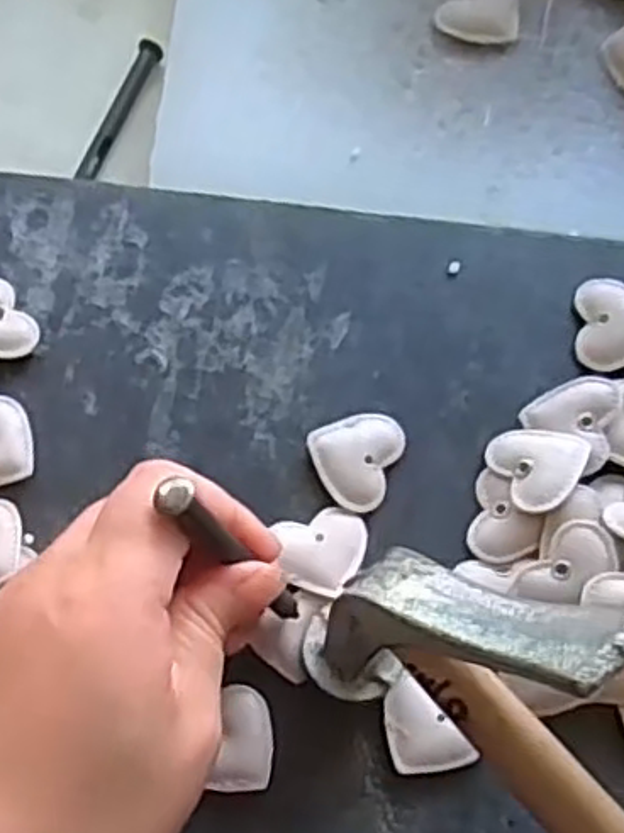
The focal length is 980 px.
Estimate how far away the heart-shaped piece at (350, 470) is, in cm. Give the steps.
Opposite edges: (360, 413), (359, 515)
Actual span ≈ 3.4 cm
Apparent span = √((360 − 359)² + (515 − 413)²) = 102 px
Depth = focal length × actual span ÷ apparent span = 980 × 3.4 ÷ 102 = 32.7 cm
